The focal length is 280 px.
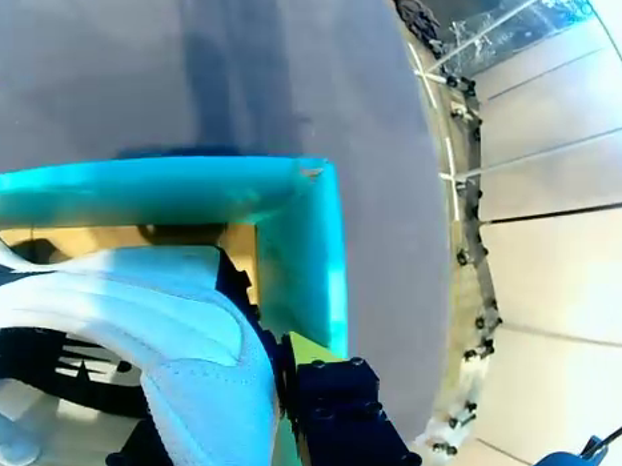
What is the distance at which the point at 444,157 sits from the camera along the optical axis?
1420 mm

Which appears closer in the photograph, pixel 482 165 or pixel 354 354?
pixel 354 354

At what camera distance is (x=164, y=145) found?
21.4cm

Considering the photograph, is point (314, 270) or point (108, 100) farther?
point (108, 100)

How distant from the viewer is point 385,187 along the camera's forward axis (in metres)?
0.296

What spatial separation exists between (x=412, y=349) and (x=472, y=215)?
1.450 metres

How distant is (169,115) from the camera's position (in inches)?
8.53

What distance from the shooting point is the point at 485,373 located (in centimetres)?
155.5

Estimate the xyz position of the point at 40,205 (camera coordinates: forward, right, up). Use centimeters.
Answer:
(9.2, -13.4, 1.3)

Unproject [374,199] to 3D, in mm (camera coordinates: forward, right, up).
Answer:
(290, 68, 35)

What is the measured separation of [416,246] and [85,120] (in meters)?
0.370

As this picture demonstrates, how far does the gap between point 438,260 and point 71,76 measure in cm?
46.6

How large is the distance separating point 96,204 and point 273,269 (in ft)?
0.394

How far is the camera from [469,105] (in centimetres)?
156.2

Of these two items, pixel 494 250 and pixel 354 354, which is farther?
pixel 494 250

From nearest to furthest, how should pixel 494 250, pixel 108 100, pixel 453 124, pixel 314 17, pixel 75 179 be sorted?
pixel 75 179
pixel 108 100
pixel 314 17
pixel 494 250
pixel 453 124

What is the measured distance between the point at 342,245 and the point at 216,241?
14.5 cm

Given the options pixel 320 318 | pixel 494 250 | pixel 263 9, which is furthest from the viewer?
pixel 494 250

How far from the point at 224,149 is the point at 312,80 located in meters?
0.127

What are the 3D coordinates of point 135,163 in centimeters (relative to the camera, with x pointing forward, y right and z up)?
(8.5, -6.2, 2.5)

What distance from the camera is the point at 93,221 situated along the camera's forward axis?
161 mm

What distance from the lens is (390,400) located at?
29.2 cm

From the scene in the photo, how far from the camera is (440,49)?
1456mm
